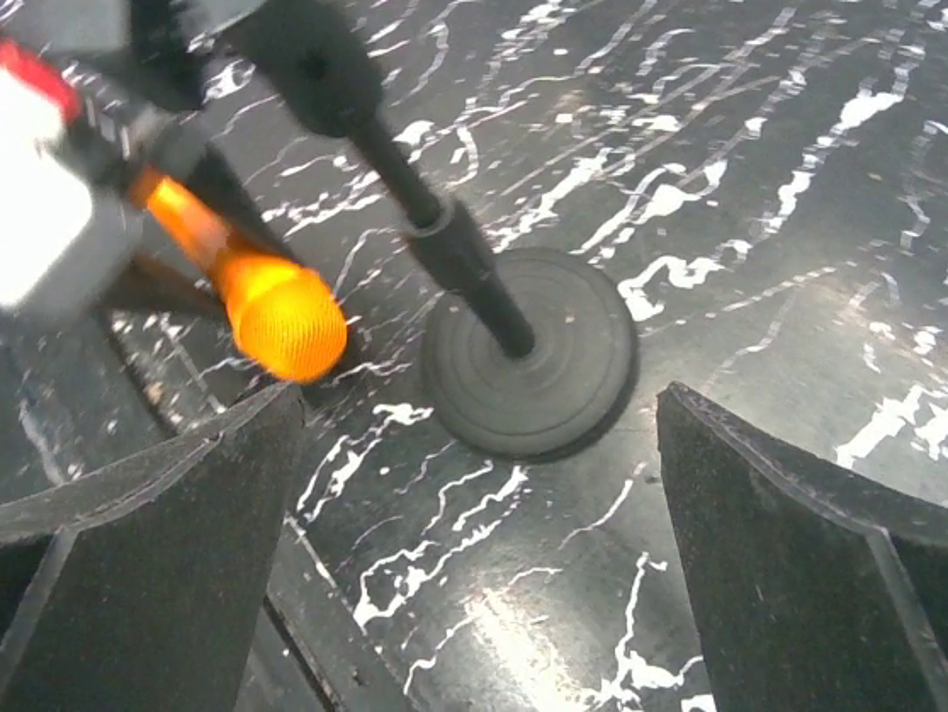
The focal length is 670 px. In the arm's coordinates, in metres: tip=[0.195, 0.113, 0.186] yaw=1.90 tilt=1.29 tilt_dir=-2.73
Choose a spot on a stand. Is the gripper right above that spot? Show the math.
Stand: pixel (529, 347)
Where the gripper would land: (578, 502)
Error right in the image ~ -0.016 m
Error up in the image ~ 0.068 m
Image right, in the arm's axes = (cos(yaw), sin(yaw)) = (cos(1.90), sin(1.90)) = (-0.323, 0.946)
Image up, in the arm's axes = (-sin(yaw), cos(yaw)) = (-0.946, -0.323)
Move = error right * image right + error up * image up = -0.016 * (-0.323, 0.946) + 0.068 * (-0.946, -0.323) = (-0.059, -0.037) m
Goal = tip + move = (0.195, 0.113) + (-0.059, -0.037) = (0.136, 0.076) m
Distance to move = sqrt((-0.059)**2 + (-0.037)**2) = 0.070 m
Lined up (within 0.02 m)? 0.070 >= 0.02, so no
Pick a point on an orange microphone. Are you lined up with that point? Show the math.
Orange microphone: pixel (287, 322)
Where the gripper would land: (578, 502)
Error right in the image ~ -0.121 m
Error up in the image ~ 0.075 m
Image right, in the arm's axes = (cos(yaw), sin(yaw)) = (cos(1.90), sin(1.90)) = (-0.323, 0.946)
Image up, in the arm's axes = (-sin(yaw), cos(yaw)) = (-0.946, -0.323)
Move = error right * image right + error up * image up = -0.121 * (-0.323, 0.946) + 0.075 * (-0.946, -0.323) = (-0.032, -0.139) m
Goal = tip + move = (0.195, 0.113) + (-0.032, -0.139) = (0.163, -0.026) m
Distance to move = sqrt((-0.032)**2 + (-0.139)**2) = 0.143 m
Lined up (within 0.02 m)? 0.143 >= 0.02, so no
